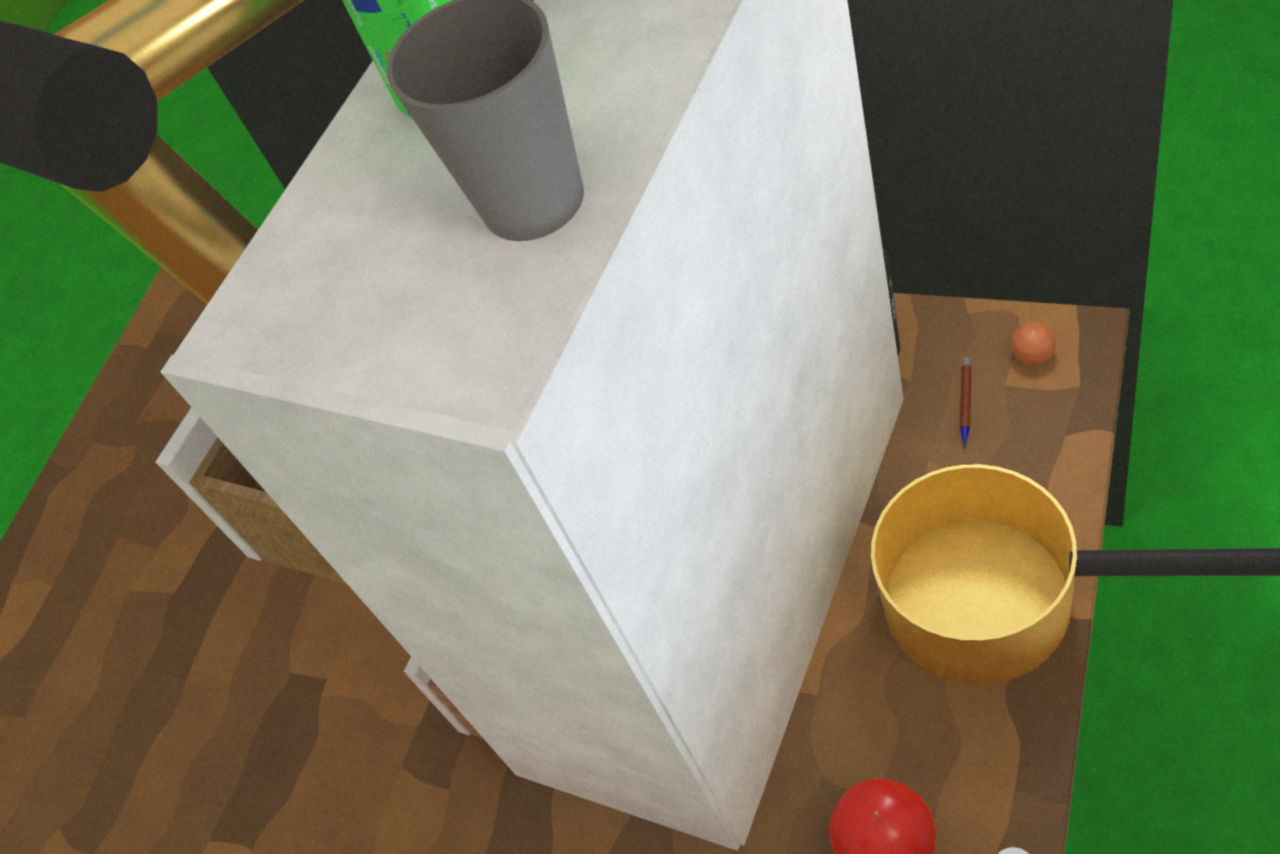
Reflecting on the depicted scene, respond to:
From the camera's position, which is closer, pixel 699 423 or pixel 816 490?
pixel 699 423

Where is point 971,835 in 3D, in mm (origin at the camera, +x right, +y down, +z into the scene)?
(272, 335, 1108)

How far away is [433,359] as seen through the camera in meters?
0.69

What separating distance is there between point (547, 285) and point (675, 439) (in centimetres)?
16.8

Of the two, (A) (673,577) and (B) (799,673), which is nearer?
(A) (673,577)

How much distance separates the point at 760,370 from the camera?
95.2 centimetres

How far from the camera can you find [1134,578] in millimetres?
2086

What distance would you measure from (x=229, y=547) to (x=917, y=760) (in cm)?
76.6

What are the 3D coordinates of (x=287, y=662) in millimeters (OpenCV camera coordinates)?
(-356, 238, 1363)

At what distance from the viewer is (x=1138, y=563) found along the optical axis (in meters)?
1.10

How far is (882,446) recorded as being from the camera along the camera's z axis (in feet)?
4.34

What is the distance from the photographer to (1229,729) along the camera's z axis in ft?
6.32

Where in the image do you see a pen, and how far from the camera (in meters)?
(965, 398), 1.335 meters

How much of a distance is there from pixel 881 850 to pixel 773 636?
18.5cm

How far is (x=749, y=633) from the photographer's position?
104.7 centimetres

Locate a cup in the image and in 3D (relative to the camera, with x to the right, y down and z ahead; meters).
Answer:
(499, 128), at (-0.068, -0.144, 0.650)

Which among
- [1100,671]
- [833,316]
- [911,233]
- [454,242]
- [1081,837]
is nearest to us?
[454,242]

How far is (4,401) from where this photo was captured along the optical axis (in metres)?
2.93

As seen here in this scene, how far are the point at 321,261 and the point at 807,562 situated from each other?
0.56 metres
